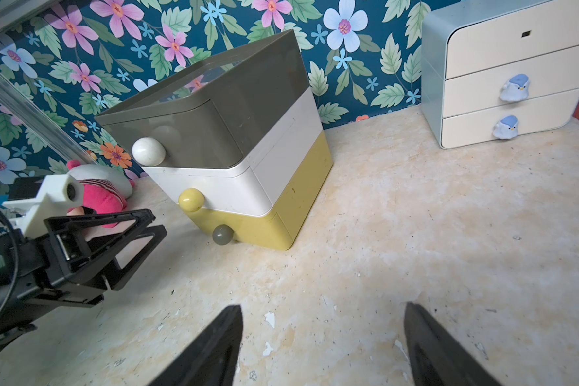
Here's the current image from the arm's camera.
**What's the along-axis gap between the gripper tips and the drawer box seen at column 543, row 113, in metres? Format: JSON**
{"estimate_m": 0.272}

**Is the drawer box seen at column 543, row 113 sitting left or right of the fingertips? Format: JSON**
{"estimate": "right"}

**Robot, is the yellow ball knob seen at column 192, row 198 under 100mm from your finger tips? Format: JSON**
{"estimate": false}

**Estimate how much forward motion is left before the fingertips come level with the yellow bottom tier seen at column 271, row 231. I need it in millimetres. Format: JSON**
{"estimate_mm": 174}

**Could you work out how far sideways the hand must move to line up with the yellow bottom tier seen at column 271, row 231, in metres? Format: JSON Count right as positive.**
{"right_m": -0.062}

